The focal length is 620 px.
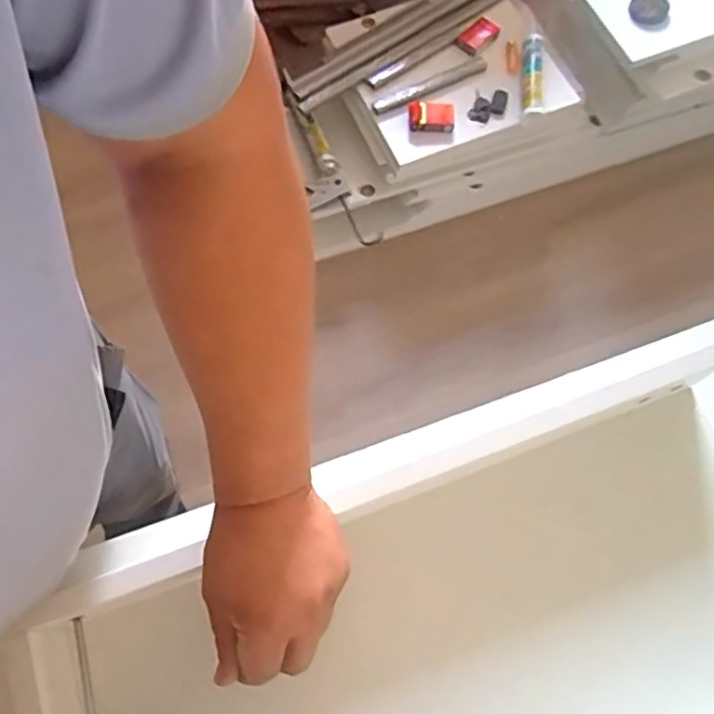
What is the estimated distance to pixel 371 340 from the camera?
1539 mm

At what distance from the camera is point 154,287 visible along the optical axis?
34.8 cm

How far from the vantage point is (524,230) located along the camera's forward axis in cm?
178.7

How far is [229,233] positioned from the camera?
0.31m

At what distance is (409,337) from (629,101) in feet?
2.59

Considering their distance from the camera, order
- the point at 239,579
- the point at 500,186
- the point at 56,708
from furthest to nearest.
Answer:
1. the point at 500,186
2. the point at 56,708
3. the point at 239,579

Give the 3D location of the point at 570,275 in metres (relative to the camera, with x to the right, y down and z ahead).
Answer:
(0.582, -0.221, 1.750)

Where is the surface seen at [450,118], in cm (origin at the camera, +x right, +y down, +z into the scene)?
(20.9, -53.8, 146.5)

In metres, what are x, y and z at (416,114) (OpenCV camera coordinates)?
(0.130, -0.538, 1.432)

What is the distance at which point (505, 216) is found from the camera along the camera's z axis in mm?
1798

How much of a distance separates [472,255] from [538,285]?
0.647ft

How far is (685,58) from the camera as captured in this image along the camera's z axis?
5.126 feet

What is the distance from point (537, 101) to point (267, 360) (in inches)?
52.42

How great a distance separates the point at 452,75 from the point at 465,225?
391 millimetres

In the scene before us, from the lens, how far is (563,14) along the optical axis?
5.368ft

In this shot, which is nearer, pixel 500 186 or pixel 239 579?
pixel 239 579

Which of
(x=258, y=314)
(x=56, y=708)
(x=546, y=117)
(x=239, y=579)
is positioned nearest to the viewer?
(x=258, y=314)

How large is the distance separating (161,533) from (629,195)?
1.72 meters

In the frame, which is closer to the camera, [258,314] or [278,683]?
[258,314]

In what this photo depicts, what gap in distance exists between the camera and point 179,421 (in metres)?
1.17

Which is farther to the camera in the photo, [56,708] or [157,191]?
[56,708]

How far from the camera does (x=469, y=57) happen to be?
1.54 metres

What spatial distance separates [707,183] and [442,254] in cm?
79.6
